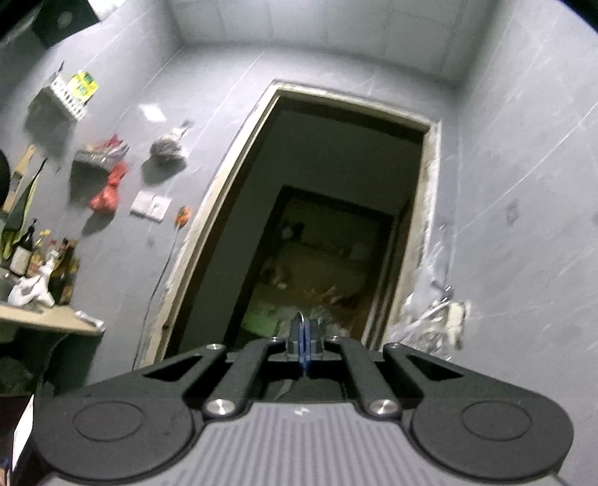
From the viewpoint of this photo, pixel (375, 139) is 74 in away.
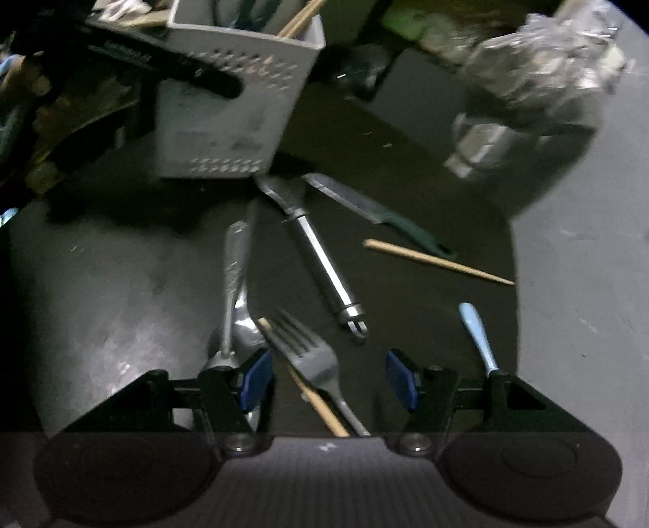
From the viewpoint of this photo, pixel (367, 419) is 8 in away.
